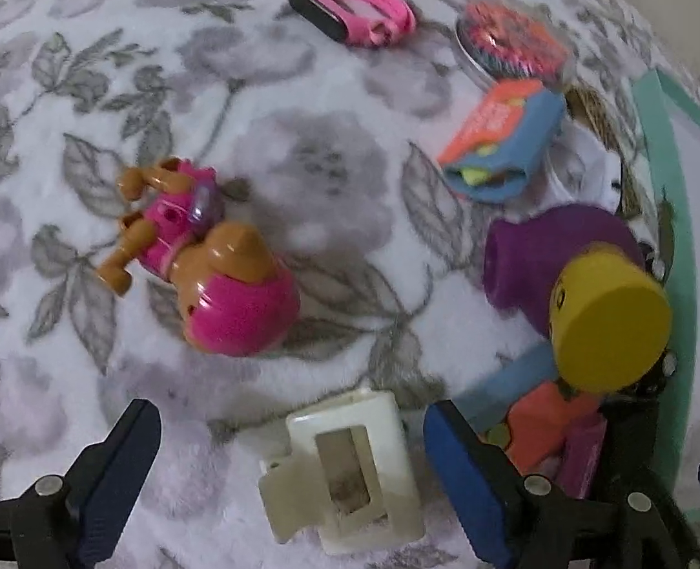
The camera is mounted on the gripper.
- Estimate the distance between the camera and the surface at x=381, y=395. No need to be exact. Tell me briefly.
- Depth: 11 centimeters.
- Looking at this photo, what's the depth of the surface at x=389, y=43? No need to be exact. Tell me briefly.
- Estimated at 18 centimeters.
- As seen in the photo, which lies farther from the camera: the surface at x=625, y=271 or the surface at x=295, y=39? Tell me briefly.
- The surface at x=295, y=39, by depth.
